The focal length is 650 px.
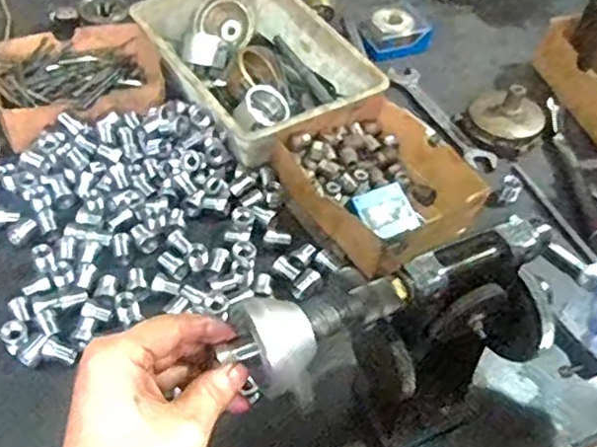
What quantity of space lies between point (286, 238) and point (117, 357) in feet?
1.06

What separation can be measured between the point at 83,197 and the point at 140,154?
7.6 cm

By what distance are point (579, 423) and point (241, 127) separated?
0.38m

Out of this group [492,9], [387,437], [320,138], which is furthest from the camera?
[492,9]

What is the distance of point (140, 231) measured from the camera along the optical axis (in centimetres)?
57.7

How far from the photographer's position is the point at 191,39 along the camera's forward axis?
0.69m

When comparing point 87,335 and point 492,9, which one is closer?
point 87,335

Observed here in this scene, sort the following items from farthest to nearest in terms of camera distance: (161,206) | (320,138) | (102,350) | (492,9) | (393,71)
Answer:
(492,9) → (393,71) → (320,138) → (161,206) → (102,350)

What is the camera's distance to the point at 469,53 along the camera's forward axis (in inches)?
33.08

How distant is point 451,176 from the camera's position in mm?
639

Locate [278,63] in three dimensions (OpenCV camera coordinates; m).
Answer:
(-0.024, -0.175, 0.735)

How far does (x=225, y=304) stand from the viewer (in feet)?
1.74

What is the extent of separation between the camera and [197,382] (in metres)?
0.31

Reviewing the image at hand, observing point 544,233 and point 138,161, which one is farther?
point 138,161

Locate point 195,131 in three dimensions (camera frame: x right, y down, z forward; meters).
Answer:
(-0.104, -0.092, 0.652)

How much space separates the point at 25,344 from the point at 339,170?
0.33 m

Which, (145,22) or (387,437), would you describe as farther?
(145,22)

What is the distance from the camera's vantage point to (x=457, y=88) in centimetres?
81.6

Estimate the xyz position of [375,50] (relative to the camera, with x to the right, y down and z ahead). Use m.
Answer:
(0.087, -0.201, 0.799)

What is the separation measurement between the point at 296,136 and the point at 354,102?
0.07 m

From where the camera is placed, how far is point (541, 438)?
517 mm

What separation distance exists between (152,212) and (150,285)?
8.4 centimetres

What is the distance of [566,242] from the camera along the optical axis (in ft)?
2.13
